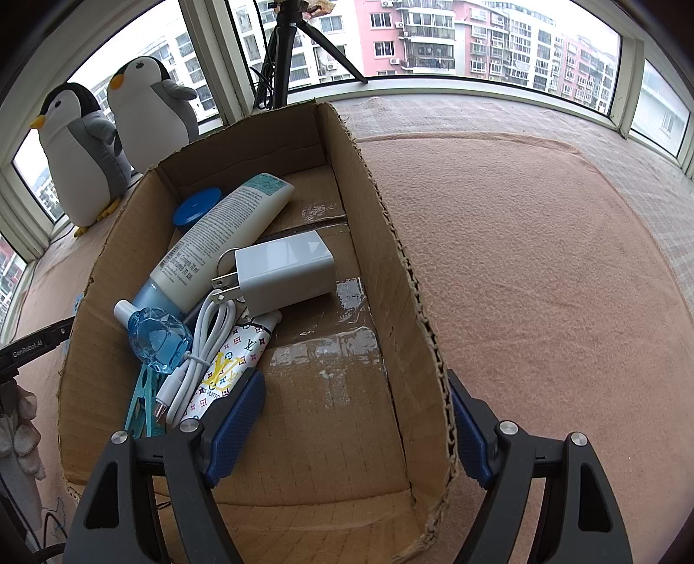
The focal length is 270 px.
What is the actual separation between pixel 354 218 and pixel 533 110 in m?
0.462

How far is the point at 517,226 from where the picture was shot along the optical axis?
0.157m

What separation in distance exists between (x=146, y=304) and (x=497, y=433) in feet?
0.587

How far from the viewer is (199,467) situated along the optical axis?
5.6cm

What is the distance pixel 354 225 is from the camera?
14.7 cm

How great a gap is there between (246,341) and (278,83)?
11.88 inches

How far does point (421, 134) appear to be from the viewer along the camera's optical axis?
9.17 inches

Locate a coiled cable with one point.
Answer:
(194,359)

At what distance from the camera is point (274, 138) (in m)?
0.185

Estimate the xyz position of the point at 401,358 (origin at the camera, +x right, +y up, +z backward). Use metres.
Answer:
(0.018, -0.020, -0.089)

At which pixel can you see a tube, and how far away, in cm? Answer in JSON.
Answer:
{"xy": [225, 234], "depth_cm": 14.5}

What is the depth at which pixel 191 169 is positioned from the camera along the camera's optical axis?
0.608 feet

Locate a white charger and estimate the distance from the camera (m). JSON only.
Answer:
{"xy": [286, 269], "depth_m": 0.117}

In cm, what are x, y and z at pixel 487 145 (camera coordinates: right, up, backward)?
(14.5, 16.0, -21.7)

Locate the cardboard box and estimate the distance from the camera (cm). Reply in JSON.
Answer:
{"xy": [390, 278], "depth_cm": 9.0}

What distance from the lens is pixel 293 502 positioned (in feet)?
0.295

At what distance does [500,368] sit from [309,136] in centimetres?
21.2

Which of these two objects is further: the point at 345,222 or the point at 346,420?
the point at 345,222

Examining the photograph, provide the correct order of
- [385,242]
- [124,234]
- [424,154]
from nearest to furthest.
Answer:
[385,242], [124,234], [424,154]

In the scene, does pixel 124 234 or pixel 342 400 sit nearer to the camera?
pixel 342 400

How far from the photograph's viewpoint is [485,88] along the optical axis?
12.34 inches
